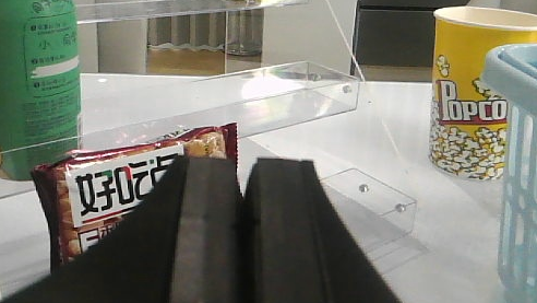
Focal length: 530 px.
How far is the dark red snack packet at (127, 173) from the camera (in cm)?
35.2
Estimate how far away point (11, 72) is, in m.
0.337
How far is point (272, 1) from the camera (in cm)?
53.3
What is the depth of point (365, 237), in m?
0.490
